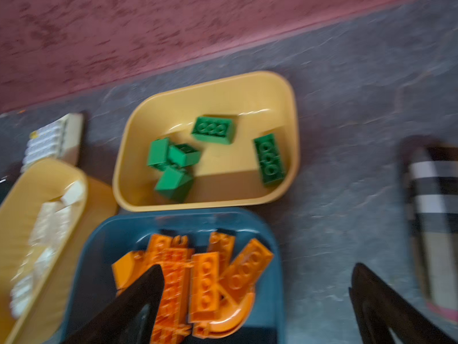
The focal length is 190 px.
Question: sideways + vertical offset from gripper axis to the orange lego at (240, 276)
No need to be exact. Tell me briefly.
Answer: It's 2cm left and 11cm down.

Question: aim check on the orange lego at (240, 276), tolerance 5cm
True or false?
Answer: False

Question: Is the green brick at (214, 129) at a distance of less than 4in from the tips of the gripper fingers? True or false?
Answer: False

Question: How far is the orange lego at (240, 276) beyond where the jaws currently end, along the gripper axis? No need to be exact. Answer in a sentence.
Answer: The forward distance from the fingertips along the gripper's pointing direction to the orange lego at (240, 276) is 8cm.

